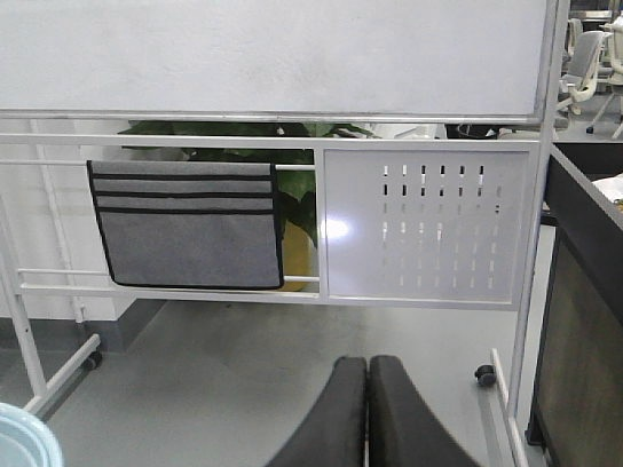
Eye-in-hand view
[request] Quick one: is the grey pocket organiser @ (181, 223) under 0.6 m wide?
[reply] yes
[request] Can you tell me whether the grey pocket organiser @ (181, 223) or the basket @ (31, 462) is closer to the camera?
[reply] the basket
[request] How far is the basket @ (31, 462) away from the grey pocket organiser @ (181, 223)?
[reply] 0.955 m
